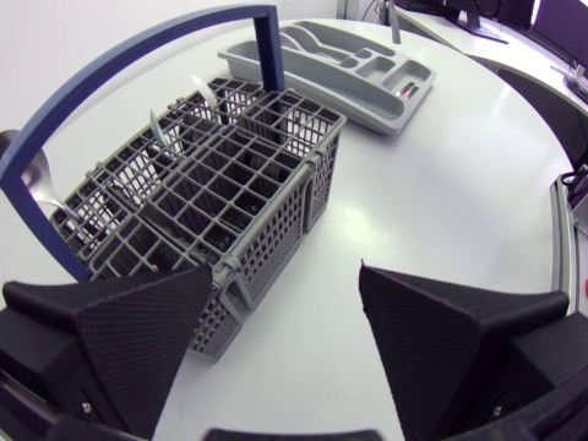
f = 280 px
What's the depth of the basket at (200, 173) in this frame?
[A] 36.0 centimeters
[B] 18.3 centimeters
[B] 18.3 centimeters
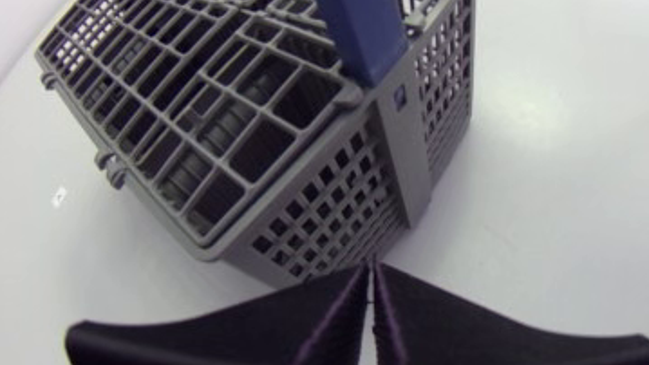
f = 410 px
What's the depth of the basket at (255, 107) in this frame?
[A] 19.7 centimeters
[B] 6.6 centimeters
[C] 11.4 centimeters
[C] 11.4 centimeters
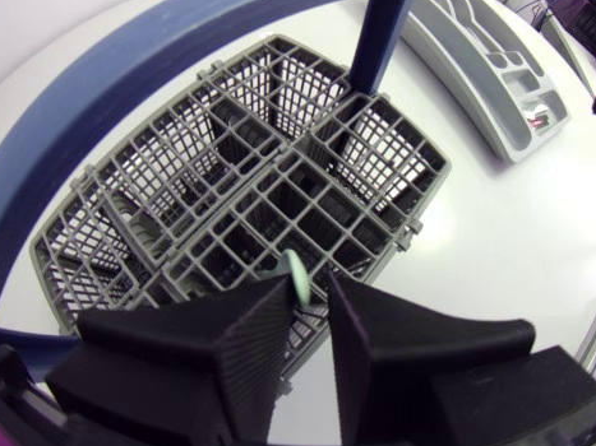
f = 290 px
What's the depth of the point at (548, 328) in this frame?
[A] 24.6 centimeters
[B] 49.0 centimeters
[A] 24.6 centimeters
